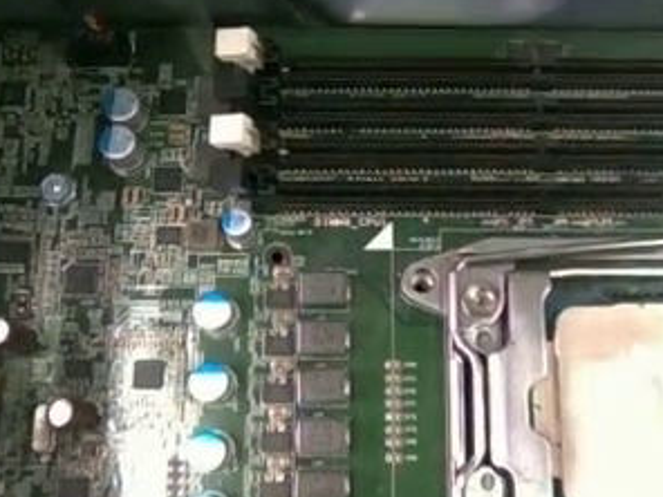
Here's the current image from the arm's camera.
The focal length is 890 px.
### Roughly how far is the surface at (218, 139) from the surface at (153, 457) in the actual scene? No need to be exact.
approx. 7 centimeters

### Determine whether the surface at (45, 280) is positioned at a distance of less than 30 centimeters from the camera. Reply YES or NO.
YES

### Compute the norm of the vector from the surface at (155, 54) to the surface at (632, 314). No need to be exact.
approx. 13 centimeters

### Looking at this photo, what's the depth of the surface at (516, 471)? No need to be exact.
approx. 18 centimeters

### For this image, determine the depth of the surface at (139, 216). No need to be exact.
approx. 21 centimeters

